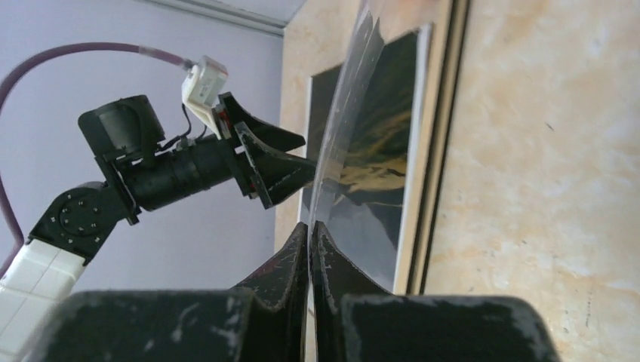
Estimate depth: the point at [310, 164]. Round it.
38 centimeters
What's nearer the camera in this picture, the point at [482, 104] or the point at [274, 45]?
The point at [482, 104]
Estimate the distance between the camera and the point at [495, 172]. Round it.
27 centimeters
Next, the distance between the point at [463, 147] and the point at [482, 104]. Round it.
4 centimeters
